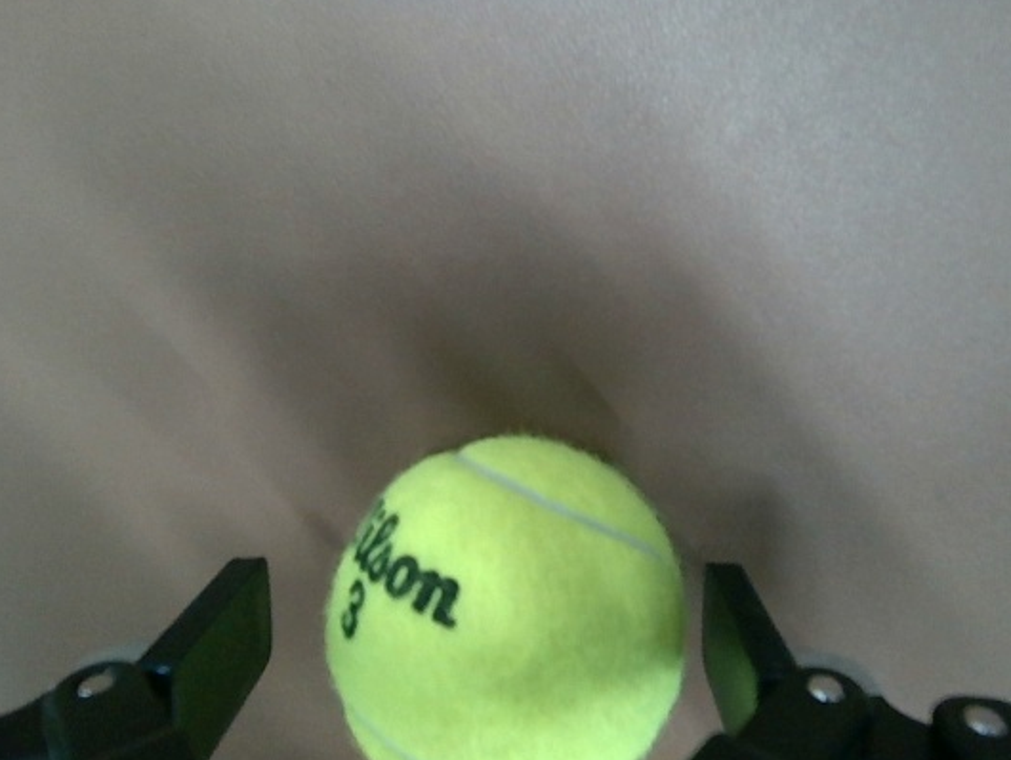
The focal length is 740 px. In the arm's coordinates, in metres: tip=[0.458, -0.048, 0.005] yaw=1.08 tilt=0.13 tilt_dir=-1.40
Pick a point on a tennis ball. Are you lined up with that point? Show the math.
Tennis ball: at (510, 606)
Where the gripper would land: (494, 581)
Gap right in the image ≈ 0.009 m
Gap up in the image ≈ 0.021 m, ignoring height (the point only appears below the landing spot because of the viewpoint)
Image right, in the arm's axes = (cos(yaw), sin(yaw)) = (cos(1.08), sin(1.08)) = (0.471, 0.882)
Image up, in the arm's axes = (-sin(yaw), cos(yaw)) = (-0.882, 0.471)
Move = gap right × image right + gap up × image up = 0.009 × (0.471, 0.882) + 0.021 × (-0.882, 0.471) = (-0.014, 0.018) m
Goal = tip + move = (0.458, -0.048) + (-0.014, 0.018) = (0.444, -0.030) m
Distance to move = √((-0.014)² + 0.018²) = 0.023 m
Lined up (within 0.02 m)? 0.023 ≥ 0.02, so no
